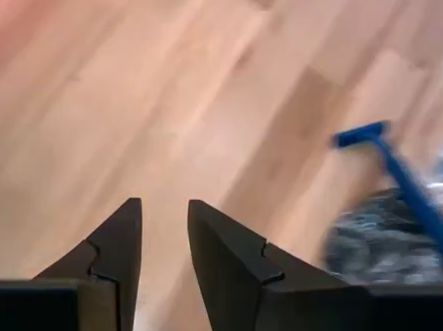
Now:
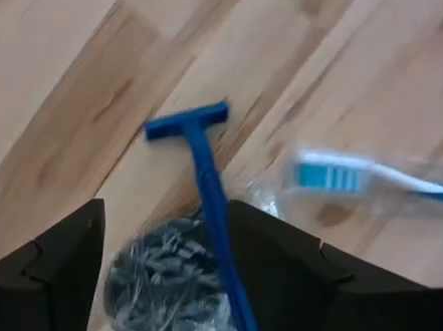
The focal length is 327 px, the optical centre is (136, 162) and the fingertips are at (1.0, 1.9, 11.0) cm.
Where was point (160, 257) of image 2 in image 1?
[368, 225]
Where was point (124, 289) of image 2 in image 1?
[349, 250]
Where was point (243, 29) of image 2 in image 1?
[380, 79]
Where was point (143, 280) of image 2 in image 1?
[362, 242]
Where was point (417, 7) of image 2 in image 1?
out of view
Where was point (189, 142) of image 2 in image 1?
[373, 144]
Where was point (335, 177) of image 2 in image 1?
out of view
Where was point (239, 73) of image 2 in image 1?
[383, 105]
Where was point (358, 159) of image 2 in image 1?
out of view
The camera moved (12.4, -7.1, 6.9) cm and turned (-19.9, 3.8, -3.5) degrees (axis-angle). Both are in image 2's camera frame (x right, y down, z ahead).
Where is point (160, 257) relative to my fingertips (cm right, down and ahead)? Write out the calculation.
Same point in image 1: (368, 225)
Lens distortion: small
With the camera's turn undone = (368, 225) rotated by (19.9, -3.8, 3.5) degrees = (334, 123)
Parallax in x = 334 - 160 = 174 px
Pixels from centre = 334 - 136 = 198 px
Depth = (focal length · move right - pixels from centre · move ahead) / parallax = (327 · 12.4 - 198 · 6.9) / 174 = (4054.8 - 1366.2) / 174 = 2688.6 / 174 = 15.5 cm
Right of the camera = (x - centre x) · depth / focal length = (160 - 136) · 15.5 / 327 = 1.1 cm
Down from the camera = (y - centre y) · depth / focal length = (257 - 162) · 15.5 / 327 = 4.5 cm
From the fingertips = (right, down, depth) - fingertips = (1.1, 4.5, 15.5) - (1.0, 1.9, 11.0) = (0.1, 2.6, 4.5) cm
Would closing now pinch that exact spot? no
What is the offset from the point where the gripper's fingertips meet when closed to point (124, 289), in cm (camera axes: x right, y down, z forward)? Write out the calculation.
Same point in image 1: (349, 250)
Lens distortion: small
With the camera's turn undone = (349, 250) rotated by (19.9, -3.8, 3.5) degrees = (310, 144)
Parallax in x = 310 - 124 = 186 px
Pixels from centre = 310 - 136 = 174 px
Depth = (focal length · move right - pixels from centre · move ahead) / parallax = (327 · 12.4 - 174 · 6.9) / 186 = (4054.8 - 1200.6) / 186 = 2854.2 / 186 = 15.3 cm
Right of the camera = (x - centre x) · depth / focal length = (124 - 136) · 15.3 / 327 = -0.6 cm
Down from the camera = (y - centre y) · depth / focal length = (289 - 162) · 15.3 / 327 = 5.9 cm
From the fingertips = (right, down, depth) - fingertips = (-0.6, 5.9, 15.3) - (1.0, 1.9, 11.0) = (-1.6, 4.0, 4.3) cm
Would closing now pinch that exact spot? no
